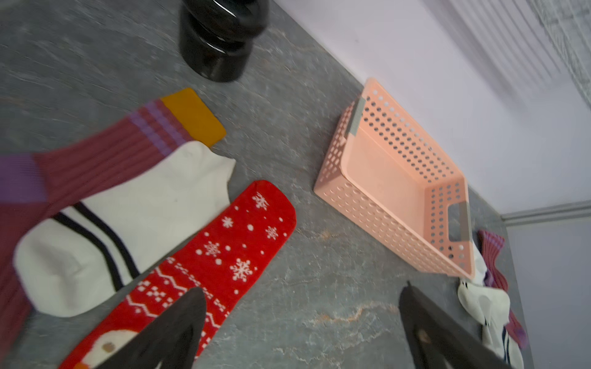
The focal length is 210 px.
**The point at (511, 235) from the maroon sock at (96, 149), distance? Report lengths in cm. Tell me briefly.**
Approximately 104.7 cm.

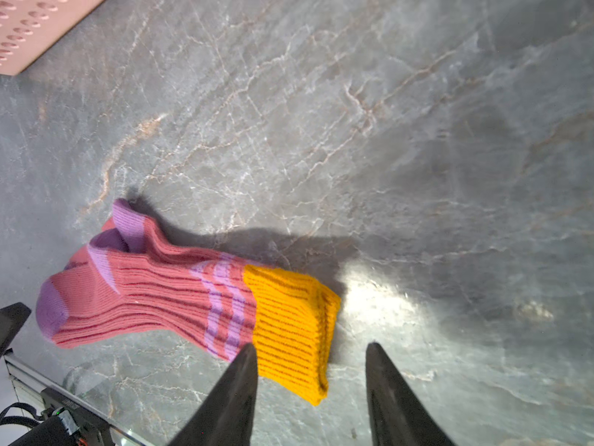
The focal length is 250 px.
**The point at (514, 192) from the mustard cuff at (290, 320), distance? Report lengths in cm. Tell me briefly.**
Approximately 10.8 cm.

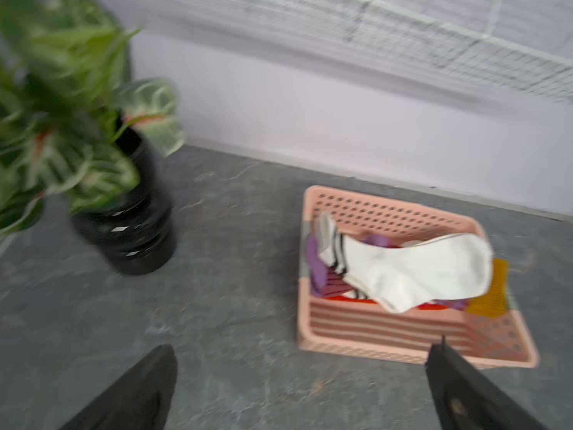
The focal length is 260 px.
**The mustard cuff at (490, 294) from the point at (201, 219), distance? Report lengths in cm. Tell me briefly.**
Approximately 44.1 cm.

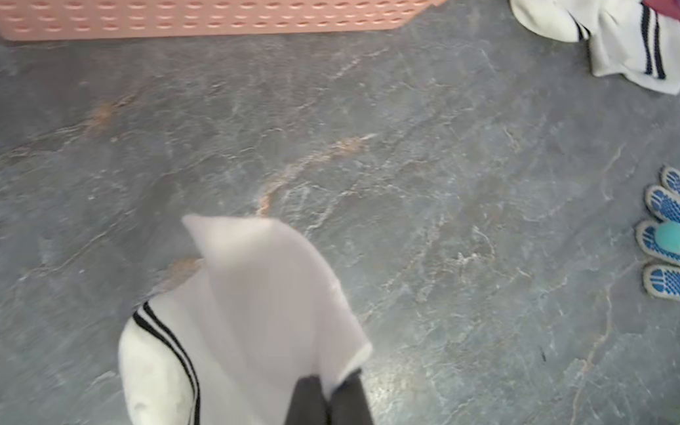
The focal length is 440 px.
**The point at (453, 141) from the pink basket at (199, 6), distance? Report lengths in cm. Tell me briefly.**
Approximately 22.0 cm.

